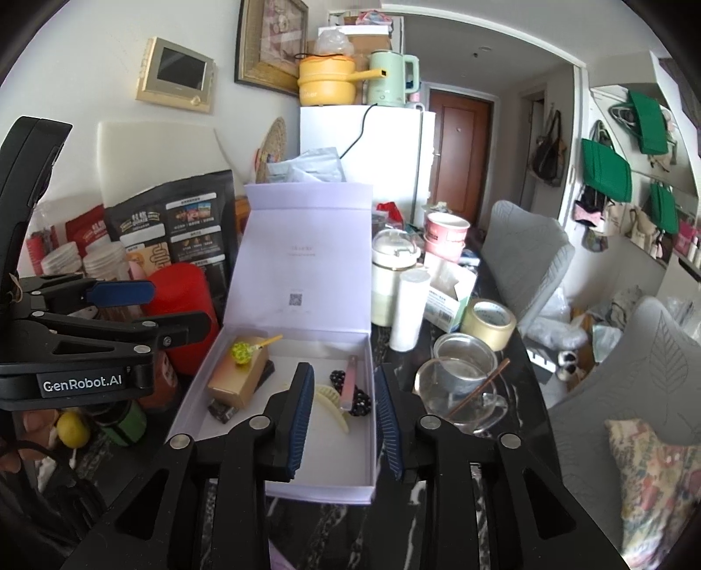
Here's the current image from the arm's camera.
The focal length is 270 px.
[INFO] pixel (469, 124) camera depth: 111.6 inches
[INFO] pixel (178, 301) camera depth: 11.8 inches
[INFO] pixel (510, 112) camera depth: 85.8 inches
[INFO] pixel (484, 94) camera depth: 95.3 inches
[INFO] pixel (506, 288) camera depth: 25.1 inches
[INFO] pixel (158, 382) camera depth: 11.2 inches
